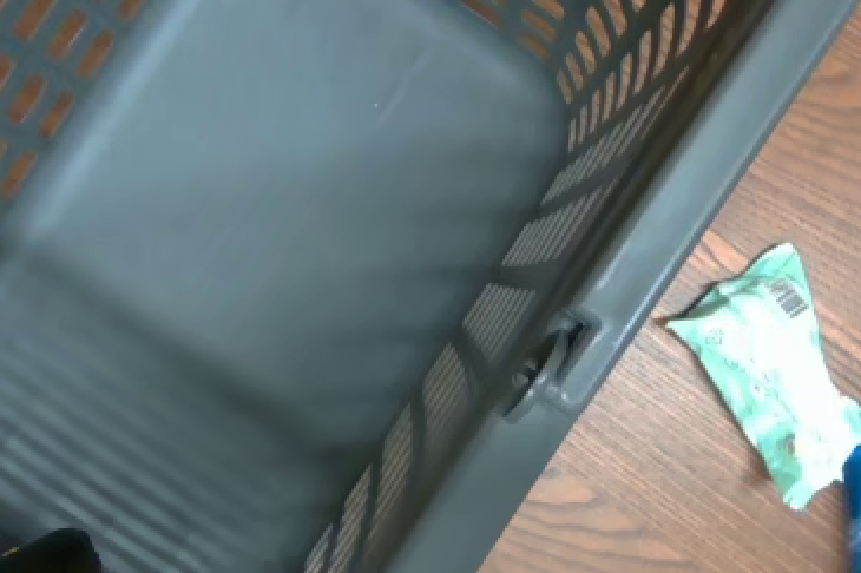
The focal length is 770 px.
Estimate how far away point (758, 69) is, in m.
0.158
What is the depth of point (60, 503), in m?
0.412
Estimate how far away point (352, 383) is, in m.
0.417
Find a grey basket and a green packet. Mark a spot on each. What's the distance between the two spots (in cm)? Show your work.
Grey basket: at (373, 109), depth: about 41.7 cm
Green packet: at (751, 328), depth: about 43.7 cm
Offset in the image plane: about 24.4 cm
Depth offset = 43.7 - 41.7 = 2.0 cm
Distance = sqrt(offset in the image plane^2 + depth offset^2) = sqrt(24.4^2 + 2.0^2) = 24.5 cm
